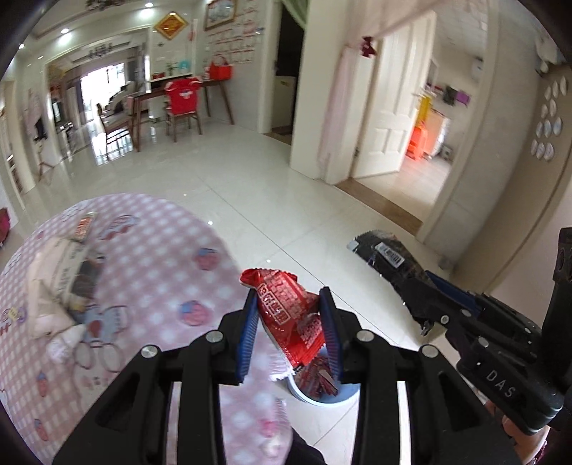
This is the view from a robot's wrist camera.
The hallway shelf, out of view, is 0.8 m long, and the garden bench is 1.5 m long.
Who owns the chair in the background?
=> The photo can't show who owns the chair.
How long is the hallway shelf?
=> The hallway shelf is 0.8 m long.
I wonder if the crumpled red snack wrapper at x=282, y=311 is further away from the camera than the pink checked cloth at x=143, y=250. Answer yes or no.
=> No
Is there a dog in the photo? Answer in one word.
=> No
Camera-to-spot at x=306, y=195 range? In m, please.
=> 1.580 m
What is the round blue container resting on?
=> The round blue container is resting on the pale tiled floor.
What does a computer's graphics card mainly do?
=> It renders images for display.
